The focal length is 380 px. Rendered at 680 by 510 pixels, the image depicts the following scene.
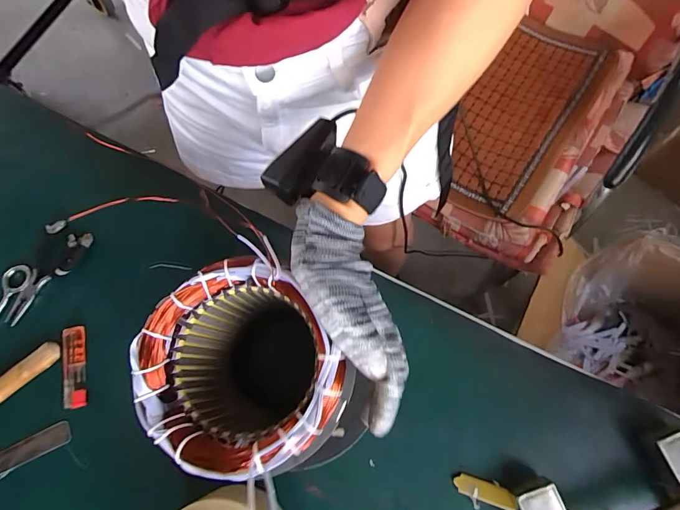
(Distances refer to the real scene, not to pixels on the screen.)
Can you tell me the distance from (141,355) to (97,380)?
0.227m

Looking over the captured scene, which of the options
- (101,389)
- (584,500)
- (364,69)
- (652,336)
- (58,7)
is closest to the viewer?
(364,69)

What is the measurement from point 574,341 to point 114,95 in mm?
1614

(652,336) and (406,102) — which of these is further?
(652,336)

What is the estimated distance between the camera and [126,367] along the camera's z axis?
452 millimetres

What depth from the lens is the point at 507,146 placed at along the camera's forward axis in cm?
70.4

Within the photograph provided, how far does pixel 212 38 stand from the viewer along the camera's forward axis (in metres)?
0.287

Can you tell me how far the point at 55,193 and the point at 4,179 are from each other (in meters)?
0.059

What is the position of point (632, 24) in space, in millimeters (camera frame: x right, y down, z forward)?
(522, -411, 683)

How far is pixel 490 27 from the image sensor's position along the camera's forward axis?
0.242 metres

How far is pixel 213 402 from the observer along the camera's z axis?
12.78 inches

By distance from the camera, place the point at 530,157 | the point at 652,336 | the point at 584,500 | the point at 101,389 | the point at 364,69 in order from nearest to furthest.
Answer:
the point at 364,69, the point at 584,500, the point at 101,389, the point at 530,157, the point at 652,336

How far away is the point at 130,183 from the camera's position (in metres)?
0.547

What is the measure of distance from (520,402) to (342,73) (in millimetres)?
367

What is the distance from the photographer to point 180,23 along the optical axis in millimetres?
295

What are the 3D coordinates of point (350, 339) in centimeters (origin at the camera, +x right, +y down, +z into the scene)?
(0.7, 5.4, 24.3)

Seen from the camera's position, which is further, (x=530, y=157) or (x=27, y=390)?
(x=530, y=157)

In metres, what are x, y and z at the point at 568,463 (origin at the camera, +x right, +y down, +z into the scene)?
(0.226, 0.206, 0.378)

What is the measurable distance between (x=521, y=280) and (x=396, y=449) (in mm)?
903

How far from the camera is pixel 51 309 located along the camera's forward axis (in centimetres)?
44.1

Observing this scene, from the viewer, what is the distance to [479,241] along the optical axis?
70.9cm

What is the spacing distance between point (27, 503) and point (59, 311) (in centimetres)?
19.3

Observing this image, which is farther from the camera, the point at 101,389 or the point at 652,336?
the point at 652,336
